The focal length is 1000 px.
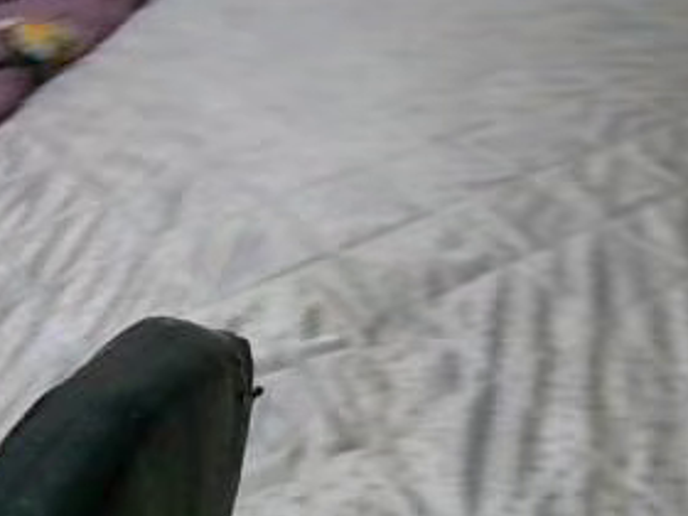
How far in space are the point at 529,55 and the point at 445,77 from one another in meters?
0.10

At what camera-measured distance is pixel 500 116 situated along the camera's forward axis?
91.3cm

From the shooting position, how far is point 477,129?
0.89 m

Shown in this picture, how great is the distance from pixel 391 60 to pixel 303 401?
51.0 centimetres

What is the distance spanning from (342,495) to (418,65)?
1.876ft

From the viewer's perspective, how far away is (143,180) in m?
0.87

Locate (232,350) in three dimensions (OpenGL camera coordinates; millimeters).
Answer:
(-11, -9, -101)

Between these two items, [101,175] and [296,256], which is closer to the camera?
[296,256]

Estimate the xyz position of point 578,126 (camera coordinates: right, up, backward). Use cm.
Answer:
(21.1, 11.8, -88.3)

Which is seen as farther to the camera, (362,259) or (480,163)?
(480,163)

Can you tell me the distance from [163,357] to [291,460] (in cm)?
50.6

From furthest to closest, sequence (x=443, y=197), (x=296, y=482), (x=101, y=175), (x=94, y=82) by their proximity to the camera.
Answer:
(x=94, y=82) → (x=101, y=175) → (x=443, y=197) → (x=296, y=482)

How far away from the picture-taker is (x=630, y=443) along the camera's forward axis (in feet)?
1.84

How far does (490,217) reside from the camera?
2.537ft

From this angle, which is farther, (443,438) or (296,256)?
(296,256)

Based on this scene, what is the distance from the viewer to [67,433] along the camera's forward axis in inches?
2.98

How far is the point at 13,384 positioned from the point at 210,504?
0.61 m

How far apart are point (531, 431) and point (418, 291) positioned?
0.520ft

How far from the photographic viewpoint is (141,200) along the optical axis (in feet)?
2.78

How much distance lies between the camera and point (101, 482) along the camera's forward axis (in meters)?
0.07

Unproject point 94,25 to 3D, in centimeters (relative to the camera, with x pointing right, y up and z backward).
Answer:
(-25.9, 24.6, -113.1)

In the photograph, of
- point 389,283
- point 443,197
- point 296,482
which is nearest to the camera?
point 296,482

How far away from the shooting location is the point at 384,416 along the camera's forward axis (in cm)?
60.4
